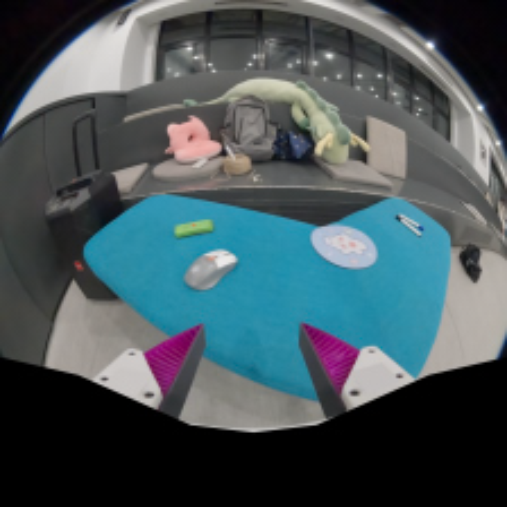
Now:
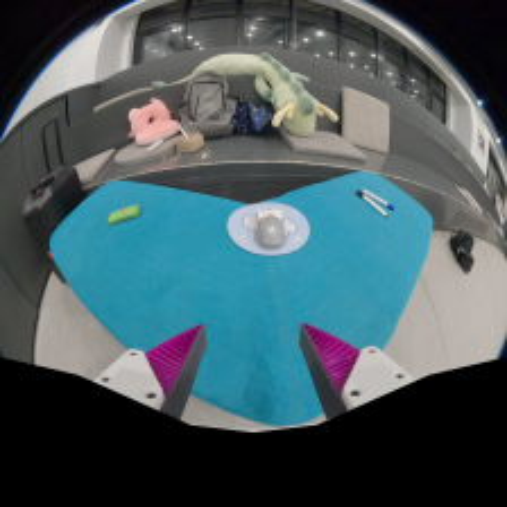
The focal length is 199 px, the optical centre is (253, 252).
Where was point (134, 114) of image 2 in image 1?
[173, 129]
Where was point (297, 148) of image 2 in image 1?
[337, 176]
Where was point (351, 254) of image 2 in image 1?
[407, 267]
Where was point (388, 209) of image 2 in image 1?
[420, 230]
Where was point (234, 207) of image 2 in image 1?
[309, 229]
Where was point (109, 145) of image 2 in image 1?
[142, 160]
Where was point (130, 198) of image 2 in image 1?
[193, 212]
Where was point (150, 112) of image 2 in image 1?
[190, 129]
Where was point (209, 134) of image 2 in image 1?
[252, 158]
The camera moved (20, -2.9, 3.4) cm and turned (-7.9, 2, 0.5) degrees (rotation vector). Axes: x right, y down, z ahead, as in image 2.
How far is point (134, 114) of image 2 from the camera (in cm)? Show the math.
Match in image 1: (173, 129)
Lens distortion: too large to triangulate
Depth by eye ≈ 78.6 cm
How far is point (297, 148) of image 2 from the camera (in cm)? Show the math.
Match in image 1: (337, 176)
Lens distortion: too large to triangulate
Depth by eye ≈ 85.9 cm
